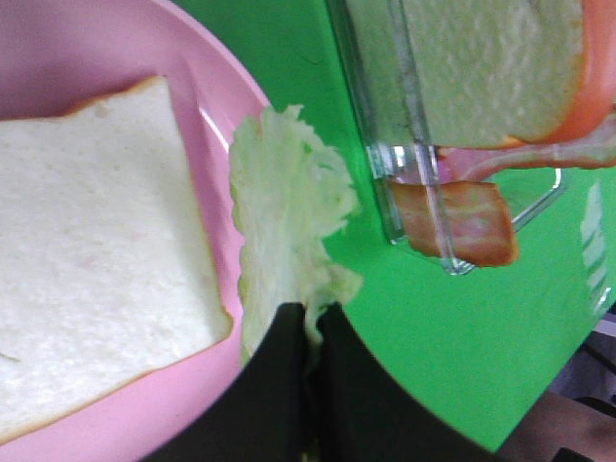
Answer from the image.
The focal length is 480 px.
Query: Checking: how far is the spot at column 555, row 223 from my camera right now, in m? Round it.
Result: About 0.43 m.
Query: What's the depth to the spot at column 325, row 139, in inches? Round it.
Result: About 10 in.
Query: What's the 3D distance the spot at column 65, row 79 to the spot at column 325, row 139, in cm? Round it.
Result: About 13 cm.
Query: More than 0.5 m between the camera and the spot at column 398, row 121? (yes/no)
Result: No.
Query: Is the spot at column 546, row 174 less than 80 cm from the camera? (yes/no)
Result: Yes.
